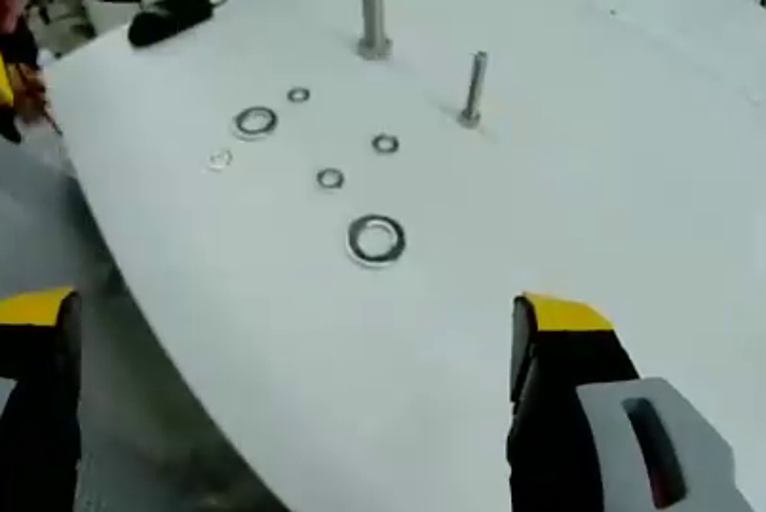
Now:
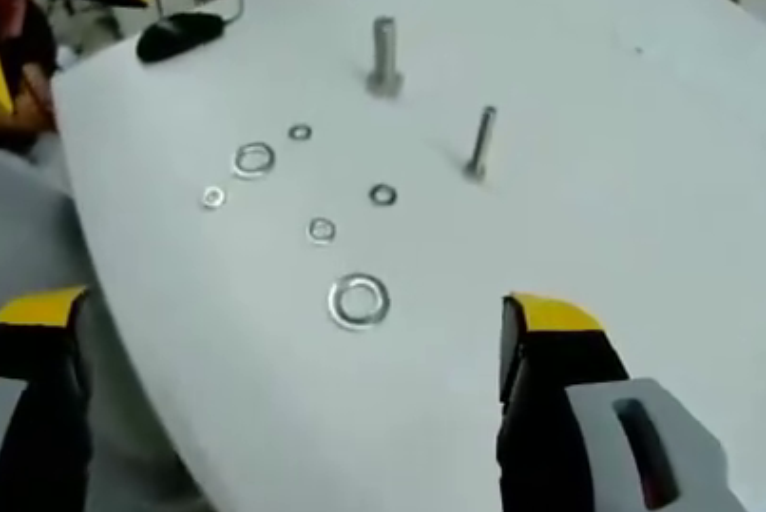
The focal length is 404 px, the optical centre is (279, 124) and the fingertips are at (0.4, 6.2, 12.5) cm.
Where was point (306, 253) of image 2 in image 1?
[316, 200]
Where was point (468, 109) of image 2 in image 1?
[459, 61]
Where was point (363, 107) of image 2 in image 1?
[357, 70]
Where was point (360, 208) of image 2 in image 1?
[364, 156]
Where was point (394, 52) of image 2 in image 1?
[382, 16]
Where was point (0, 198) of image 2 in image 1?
[5, 179]
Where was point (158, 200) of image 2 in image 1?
[164, 167]
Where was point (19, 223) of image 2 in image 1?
[25, 204]
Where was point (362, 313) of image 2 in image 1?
[379, 251]
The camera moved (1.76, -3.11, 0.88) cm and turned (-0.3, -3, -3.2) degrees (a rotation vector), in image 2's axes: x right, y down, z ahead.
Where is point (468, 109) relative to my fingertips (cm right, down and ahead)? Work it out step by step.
In image 1: (459, 61)
Lens distortion: too large to triangulate
Estimated depth ≈ 31.7 cm
Right of the camera ≈ 16.1 cm
Down from the camera ≈ -1.2 cm
From the fingertips = (right, down, depth) − fingertips = (16.1, -1.2, 31.7) − (0.4, 6.2, 12.5) = (15.7, -7.4, 19.2) cm
Between the fingers? no
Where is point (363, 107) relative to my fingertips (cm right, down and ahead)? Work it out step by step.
In image 1: (357, 70)
Lens distortion: small
Corrected for the turn = (357, 70) rotated by (0.3, 3, 3.2) degrees = (382, 72)
Shift in y = 72 − 107 = -35 px
Pixels from centre = 72 − 124 = -52 px
Depth = (focal length × move down − pixels from centre × move ahead) ÷ shift = (404 × (-3.11) − (-52) × 0.88) ÷ (-35) = (-1256.44 − (-45.76)) ÷ (-35) = -1210.68 ÷ (-35) = 34.6 cm
Right of the camera ≈ 7.4 cm
Down from the camera ≈ -1.4 cm
From the fingertips = (right, down, depth) − fingertips = (7.4, -1.4, 34.6) − (0.4, 6.2, 12.5) = (7.0, -7.6, 22.1) cm
Between the fingers? no
